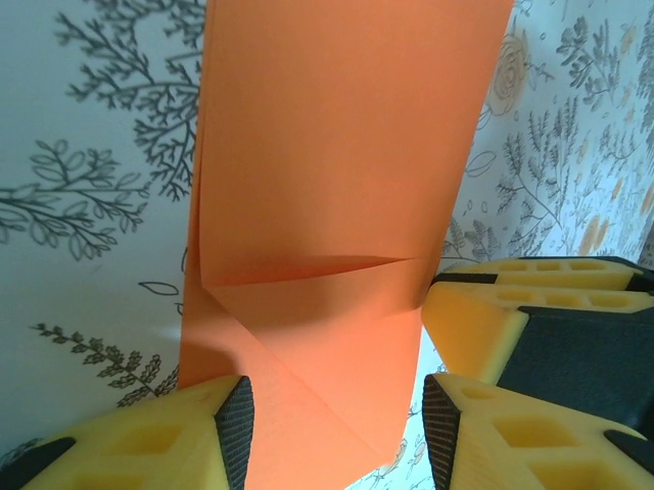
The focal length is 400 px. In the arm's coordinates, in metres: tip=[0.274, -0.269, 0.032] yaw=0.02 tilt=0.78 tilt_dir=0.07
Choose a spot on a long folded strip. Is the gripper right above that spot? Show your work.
Long folded strip: pixel (337, 153)
Going straight down, the gripper lands at: (290, 357)
Error right in the image ≈ 0.017 m
Error up in the image ≈ 0.051 m
Image right, in the arm's axes = (cos(yaw), sin(yaw)) = (cos(0.02), sin(0.02)) = (1.000, 0.020)
Image up, in the arm's axes = (-sin(yaw), cos(yaw)) = (-0.020, 1.000)
Move = error right × image right + error up × image up = 0.017 × (1.000, 0.020) + 0.051 × (-0.020, 1.000) = (0.016, 0.051) m
Target = tip + move = (0.274, -0.269) + (0.016, 0.051) = (0.290, -0.218) m
Length of the move = √(0.016² + 0.051²) = 0.053 m
Lined up (within 0.02 m)? 0.053 ≥ 0.02, so no
